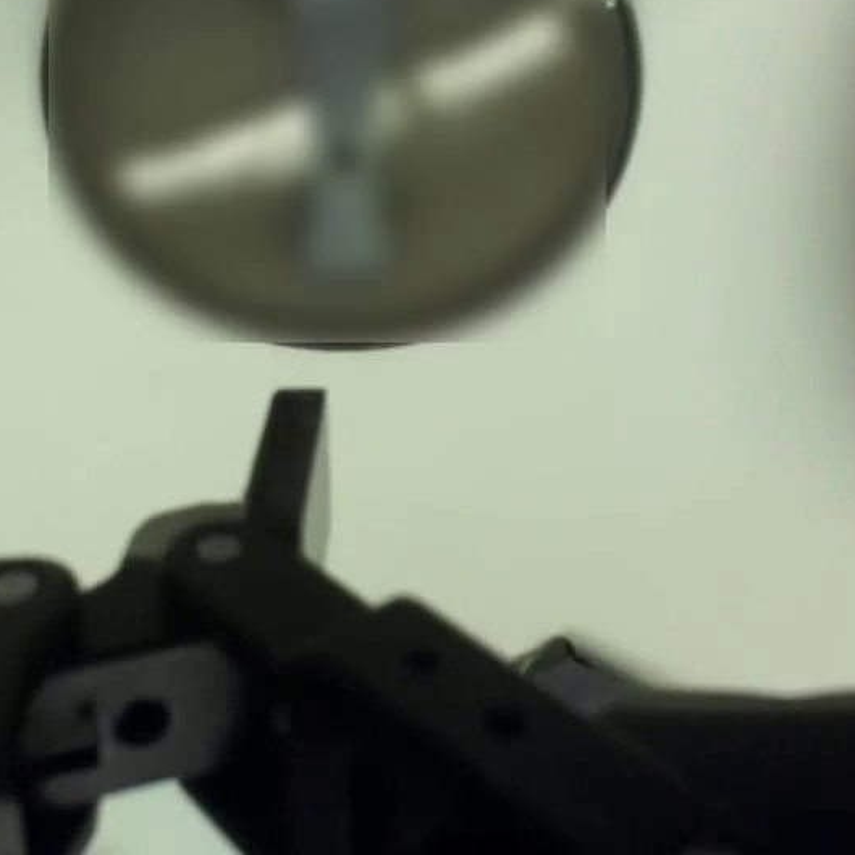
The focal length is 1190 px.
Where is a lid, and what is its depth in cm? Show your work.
Pixel: (346, 36)
Endpoints: (47, 74), (637, 74)
Size in pixels = 637 - 47 = 590 px
True size ≈ 11.4 cm
Depth = focal length · true size / size in pixels = 1190 · 11.4 / 590 = 23.0 cm
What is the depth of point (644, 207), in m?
0.25
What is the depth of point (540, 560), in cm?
31.0
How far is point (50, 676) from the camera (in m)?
0.10
